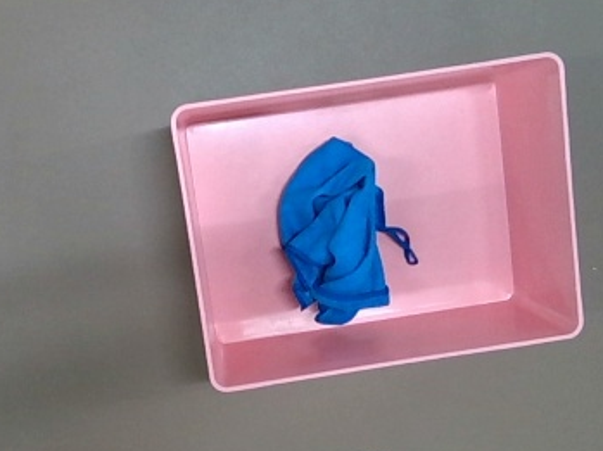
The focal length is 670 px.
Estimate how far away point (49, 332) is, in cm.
64.8
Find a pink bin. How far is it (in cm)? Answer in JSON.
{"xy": [465, 142], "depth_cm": 63.4}
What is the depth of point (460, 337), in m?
0.598
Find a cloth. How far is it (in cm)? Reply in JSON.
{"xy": [330, 203], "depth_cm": 60.3}
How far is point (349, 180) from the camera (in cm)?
60.7
